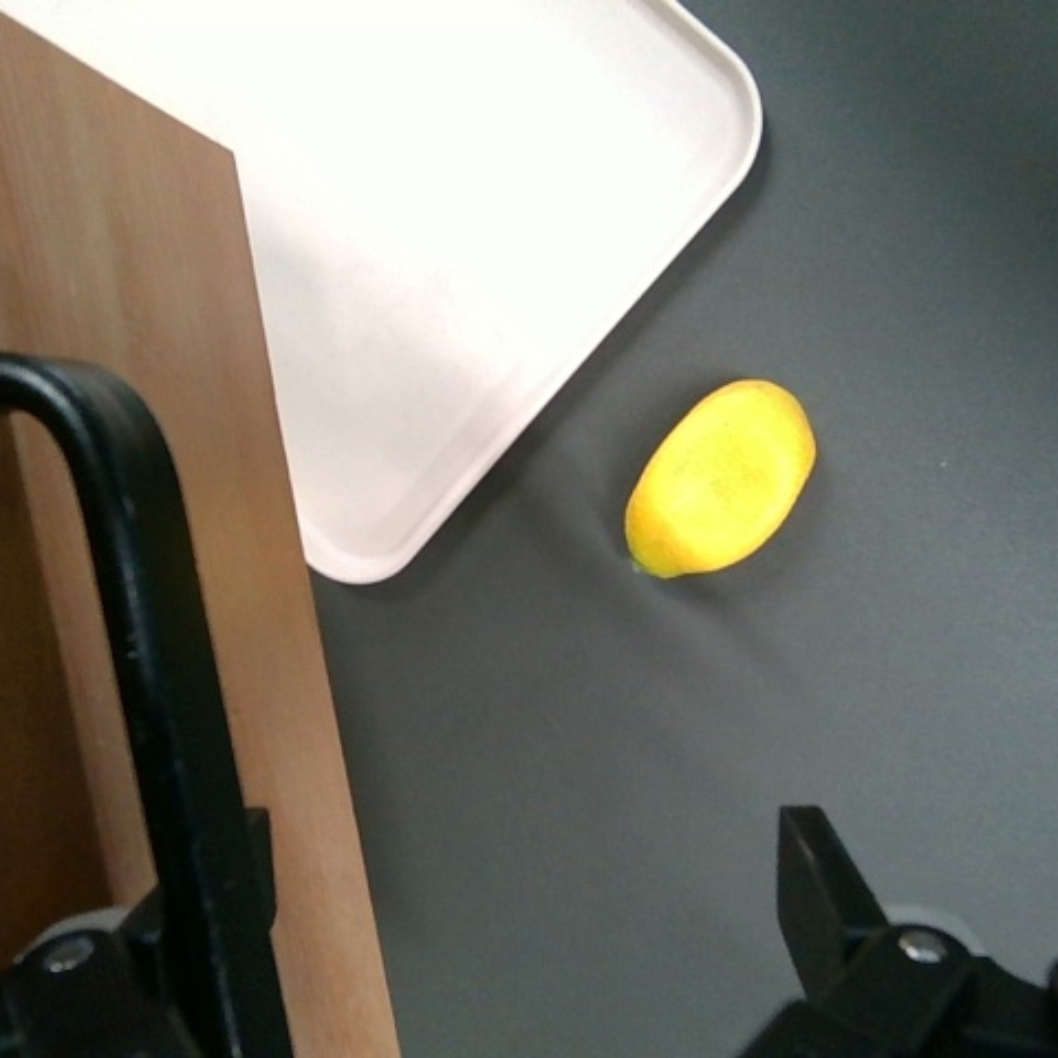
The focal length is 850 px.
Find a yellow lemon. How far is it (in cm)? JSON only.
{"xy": [721, 483], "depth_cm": 31.2}
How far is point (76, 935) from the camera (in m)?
0.10
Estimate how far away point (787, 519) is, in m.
0.35
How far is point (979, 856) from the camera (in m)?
0.35
